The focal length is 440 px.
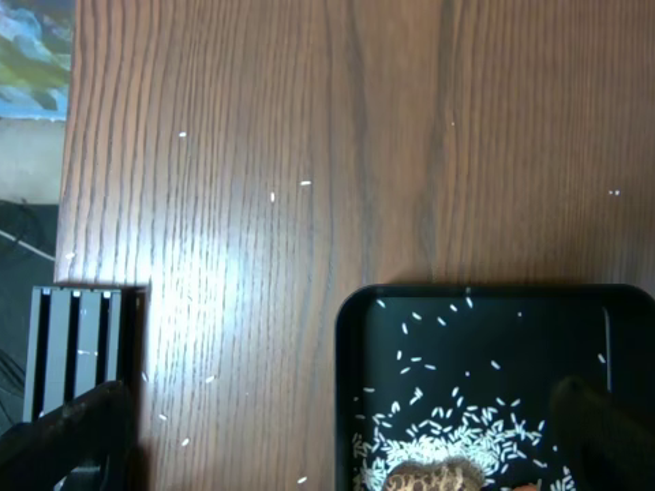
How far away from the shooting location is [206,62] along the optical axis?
307mm

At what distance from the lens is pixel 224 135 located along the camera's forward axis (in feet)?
1.000

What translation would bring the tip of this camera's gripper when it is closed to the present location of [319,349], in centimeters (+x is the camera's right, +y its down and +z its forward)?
(-0.7, 3.5, 20.0)

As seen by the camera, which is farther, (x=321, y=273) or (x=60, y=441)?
(x=321, y=273)

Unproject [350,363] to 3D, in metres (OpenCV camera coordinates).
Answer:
(0.015, 0.077, 0.289)

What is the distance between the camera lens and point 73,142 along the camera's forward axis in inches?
12.25

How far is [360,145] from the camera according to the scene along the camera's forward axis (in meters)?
0.297

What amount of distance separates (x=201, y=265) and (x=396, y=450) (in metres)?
0.178

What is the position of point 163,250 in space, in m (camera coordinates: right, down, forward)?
(-0.111, 0.003, 0.305)

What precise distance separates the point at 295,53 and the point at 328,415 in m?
0.244

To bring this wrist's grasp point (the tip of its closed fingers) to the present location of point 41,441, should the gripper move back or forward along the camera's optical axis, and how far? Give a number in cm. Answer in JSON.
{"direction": "back", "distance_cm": 2.7}

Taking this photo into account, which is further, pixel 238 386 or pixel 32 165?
pixel 32 165

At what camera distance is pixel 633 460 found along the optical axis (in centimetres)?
6.8

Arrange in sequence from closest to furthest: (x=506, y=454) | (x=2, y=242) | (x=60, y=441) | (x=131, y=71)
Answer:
(x=60, y=441), (x=506, y=454), (x=131, y=71), (x=2, y=242)

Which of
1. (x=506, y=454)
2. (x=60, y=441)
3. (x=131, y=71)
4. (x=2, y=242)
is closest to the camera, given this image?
(x=60, y=441)

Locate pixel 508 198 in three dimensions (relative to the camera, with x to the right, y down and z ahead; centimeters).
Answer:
(12.0, -3.1, 28.9)

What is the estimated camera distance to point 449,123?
0.293 m

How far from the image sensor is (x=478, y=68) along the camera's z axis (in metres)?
0.293

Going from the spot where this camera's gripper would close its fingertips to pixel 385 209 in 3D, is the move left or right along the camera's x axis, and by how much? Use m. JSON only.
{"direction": "right", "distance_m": 0.036}

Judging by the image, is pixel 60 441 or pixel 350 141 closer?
pixel 60 441

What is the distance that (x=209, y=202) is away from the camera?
30.4 cm

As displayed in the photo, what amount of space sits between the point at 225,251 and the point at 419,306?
134 mm

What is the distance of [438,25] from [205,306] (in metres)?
0.247

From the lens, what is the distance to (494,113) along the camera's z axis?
0.291 meters

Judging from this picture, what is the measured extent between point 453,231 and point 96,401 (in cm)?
24.7

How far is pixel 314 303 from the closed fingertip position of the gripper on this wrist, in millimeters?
201

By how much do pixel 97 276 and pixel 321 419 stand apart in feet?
0.592
